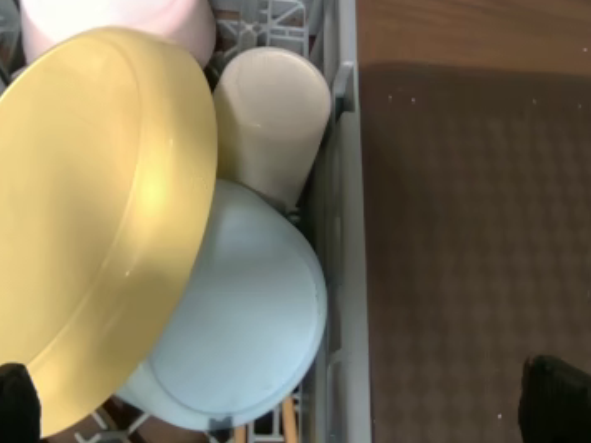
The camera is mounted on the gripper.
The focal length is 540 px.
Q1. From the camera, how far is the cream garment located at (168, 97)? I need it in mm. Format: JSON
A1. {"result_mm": null}

